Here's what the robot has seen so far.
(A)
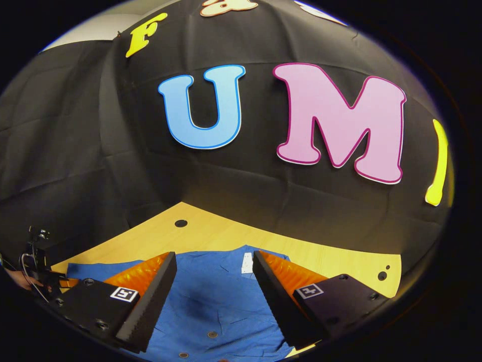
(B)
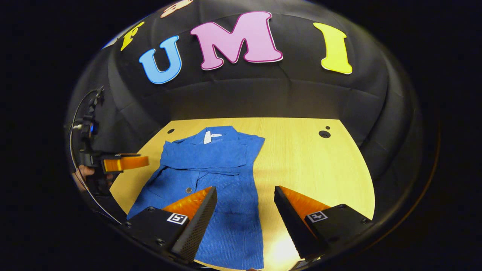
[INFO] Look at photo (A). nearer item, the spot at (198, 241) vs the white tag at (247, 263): The white tag at (247, 263).
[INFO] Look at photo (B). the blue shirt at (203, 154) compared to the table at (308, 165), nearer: The table.
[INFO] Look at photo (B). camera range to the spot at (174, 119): 0.795 m.
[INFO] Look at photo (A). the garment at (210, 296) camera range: 0.306 m.
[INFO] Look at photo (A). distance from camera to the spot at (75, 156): 0.468 m.
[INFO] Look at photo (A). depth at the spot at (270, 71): 0.335 m.
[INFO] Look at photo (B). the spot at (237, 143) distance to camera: 0.471 m.
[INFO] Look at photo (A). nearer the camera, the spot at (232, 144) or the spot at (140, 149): The spot at (232, 144).
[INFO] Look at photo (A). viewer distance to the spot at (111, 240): 0.456 m.
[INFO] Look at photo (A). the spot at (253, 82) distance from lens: 0.372 m.
